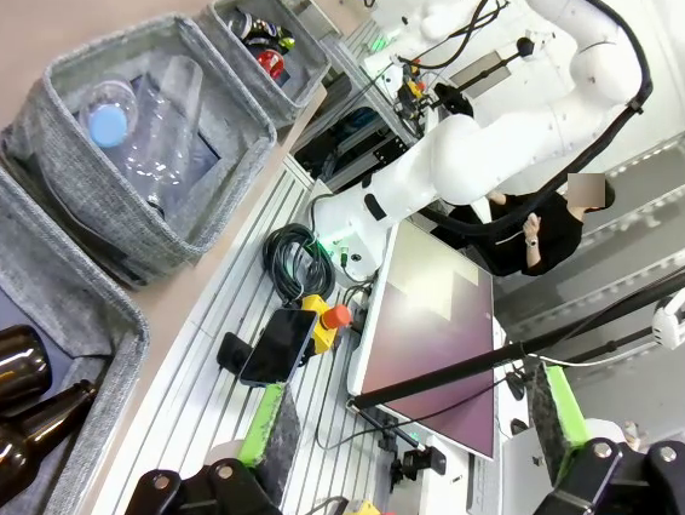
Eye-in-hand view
Q1. Checking: how far is point (x=121, y=217) from my camera right now?
(1) 32.8 centimetres
(2) 15.9 centimetres
(3) 22.8 centimetres
A1. (1) 32.8 centimetres

Q2. Estimate the camera's range to point (x=396, y=50).
(1) 266.5 centimetres
(2) 173.6 centimetres
A2. (2) 173.6 centimetres

Q3. What's the camera depth reading for point (x=34, y=170)?
(1) 20.4 centimetres
(2) 13.1 centimetres
(3) 32.0 centimetres
A3. (3) 32.0 centimetres

Q4. Estimate how far from the lens point (x=30, y=275) is.
(1) 30.1 centimetres
(2) 62.6 centimetres
(3) 14.5 centimetres
(4) 130.3 centimetres
A4. (1) 30.1 centimetres

Q5. I need the actual distance from point (x=396, y=50) to point (x=637, y=362), not the on-screen one.
(1) 1243.1 centimetres
(2) 402.4 centimetres
(3) 707.3 centimetres
(4) 229.0 centimetres
A5. (4) 229.0 centimetres

